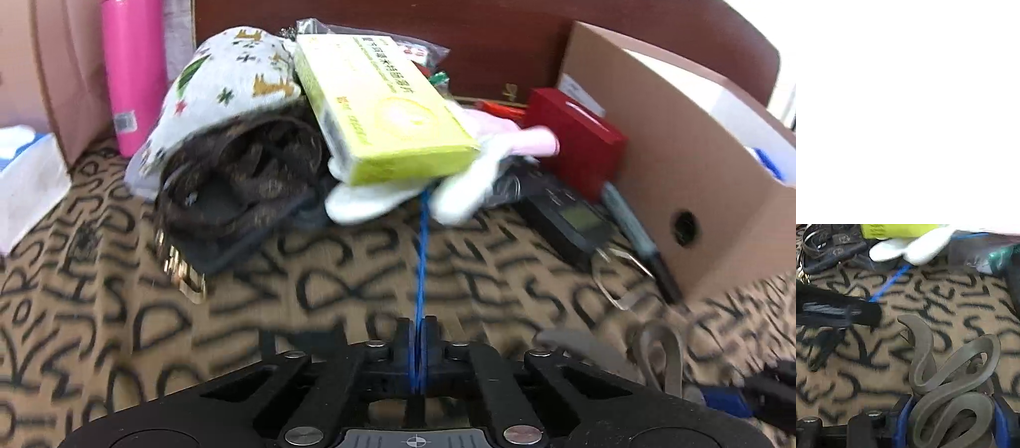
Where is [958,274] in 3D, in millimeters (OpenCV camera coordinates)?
(51, -64, 289)

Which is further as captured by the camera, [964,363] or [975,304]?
[975,304]

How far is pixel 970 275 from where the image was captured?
284 millimetres

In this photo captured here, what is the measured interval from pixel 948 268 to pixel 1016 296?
96mm

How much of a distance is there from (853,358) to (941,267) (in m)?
0.143

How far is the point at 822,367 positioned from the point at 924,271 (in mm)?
147

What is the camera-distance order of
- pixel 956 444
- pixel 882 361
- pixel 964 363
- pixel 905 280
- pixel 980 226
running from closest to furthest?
1. pixel 956 444
2. pixel 964 363
3. pixel 882 361
4. pixel 980 226
5. pixel 905 280

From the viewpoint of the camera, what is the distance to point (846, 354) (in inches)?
8.89

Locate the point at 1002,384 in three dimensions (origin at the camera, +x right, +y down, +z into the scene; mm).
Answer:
(61, 32, 181)

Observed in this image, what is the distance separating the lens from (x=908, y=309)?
255mm

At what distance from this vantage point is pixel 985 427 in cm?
11.6

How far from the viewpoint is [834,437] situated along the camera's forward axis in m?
0.091

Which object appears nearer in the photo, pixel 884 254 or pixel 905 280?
pixel 884 254

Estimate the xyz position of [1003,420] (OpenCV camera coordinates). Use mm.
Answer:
(35, 32, 101)

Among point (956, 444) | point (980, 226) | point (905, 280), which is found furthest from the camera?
point (905, 280)

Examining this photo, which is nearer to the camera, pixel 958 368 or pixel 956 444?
pixel 956 444

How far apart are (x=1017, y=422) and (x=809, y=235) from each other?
300 mm

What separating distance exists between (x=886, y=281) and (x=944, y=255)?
7.4cm

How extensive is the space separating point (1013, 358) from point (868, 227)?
16.5cm

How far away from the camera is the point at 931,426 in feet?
0.419

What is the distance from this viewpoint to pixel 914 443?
0.400 feet

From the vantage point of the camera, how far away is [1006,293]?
0.256 meters

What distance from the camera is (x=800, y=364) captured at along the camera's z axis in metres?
0.227
